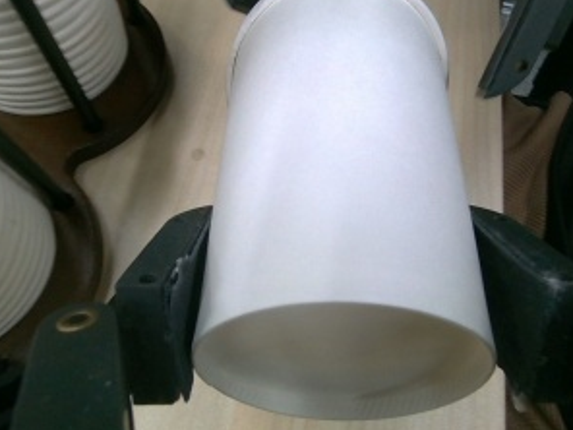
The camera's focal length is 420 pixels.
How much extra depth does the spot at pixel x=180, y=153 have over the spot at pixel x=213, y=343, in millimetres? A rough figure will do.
128 mm

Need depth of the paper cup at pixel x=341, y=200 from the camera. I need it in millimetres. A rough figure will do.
66 mm

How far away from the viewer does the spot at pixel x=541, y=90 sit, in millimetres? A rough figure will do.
414 mm

